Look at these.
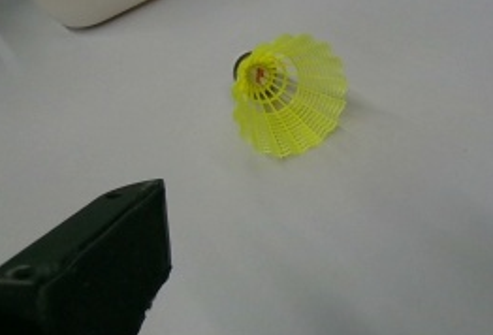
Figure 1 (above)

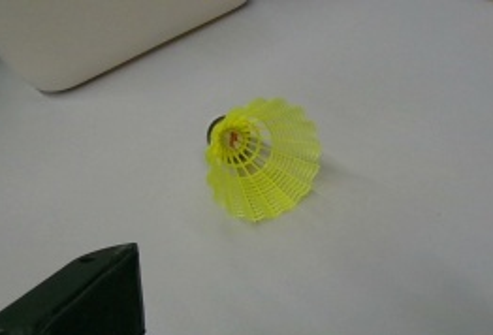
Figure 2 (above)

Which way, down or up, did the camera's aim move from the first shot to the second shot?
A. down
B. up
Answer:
B
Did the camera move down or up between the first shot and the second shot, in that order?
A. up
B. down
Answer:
A
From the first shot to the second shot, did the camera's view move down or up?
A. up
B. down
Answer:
A
